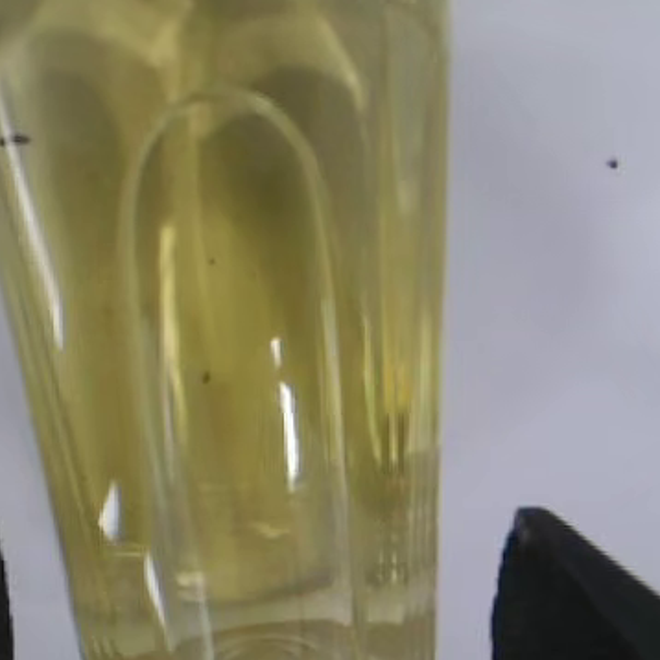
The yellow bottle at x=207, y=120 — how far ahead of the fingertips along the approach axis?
0.051 metres
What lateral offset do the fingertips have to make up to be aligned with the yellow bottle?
left by 0.006 metres
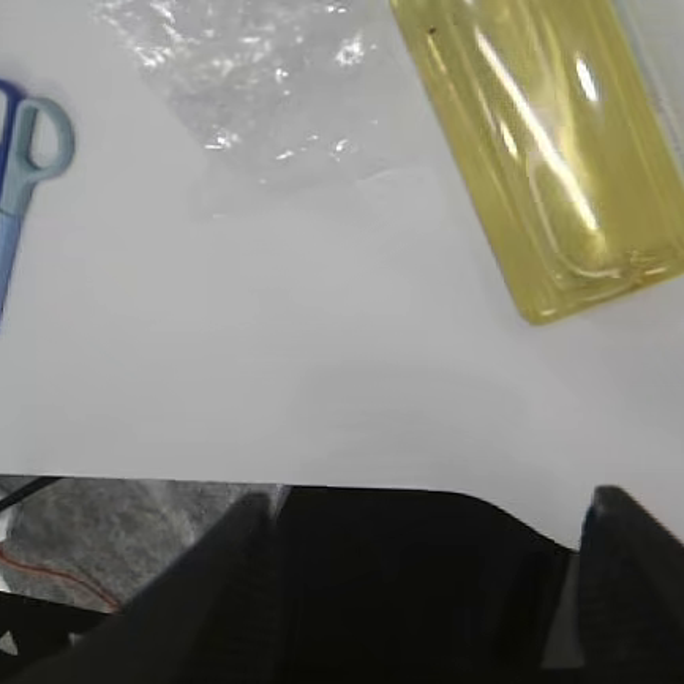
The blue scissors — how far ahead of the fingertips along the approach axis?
0.248 metres
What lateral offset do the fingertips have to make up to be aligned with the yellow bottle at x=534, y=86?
right by 0.034 metres
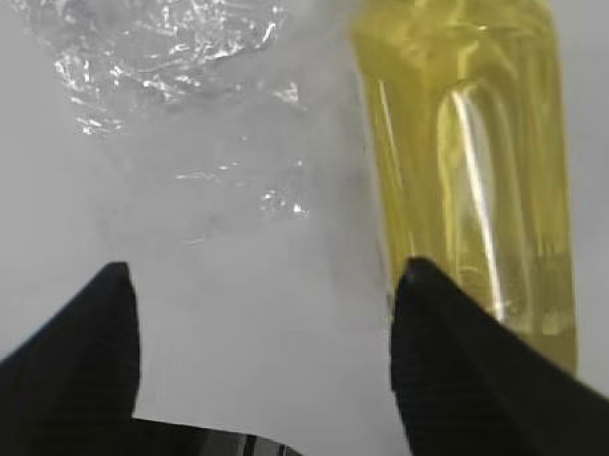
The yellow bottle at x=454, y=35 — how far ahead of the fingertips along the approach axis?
0.080 metres
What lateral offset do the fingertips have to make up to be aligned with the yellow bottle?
right by 0.056 metres
